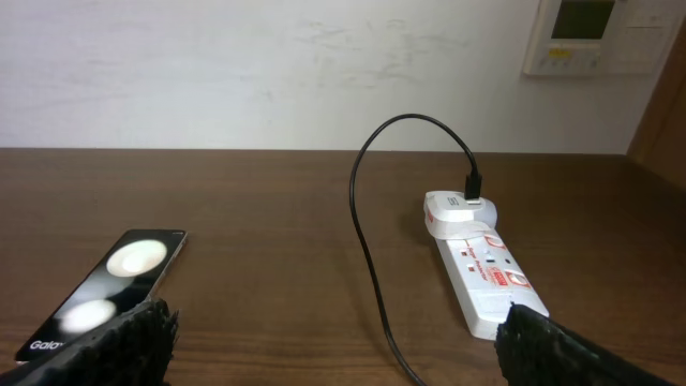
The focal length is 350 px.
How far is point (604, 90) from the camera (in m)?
0.574
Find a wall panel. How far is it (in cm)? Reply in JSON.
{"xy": [595, 34], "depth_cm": 52.1}
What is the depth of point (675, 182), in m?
0.546
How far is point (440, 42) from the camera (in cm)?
53.6
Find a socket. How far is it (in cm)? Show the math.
Location: (481, 261)
Edge pixels: (456, 294), (518, 266)
Span in pixels = sqrt((518 - 456)**2 + (294 - 266)**2) = 68 px
True span ~ 6.6 cm
Depth = focal length * true span / span in pixels = 350 * 6.6 / 68 = 34.0 cm
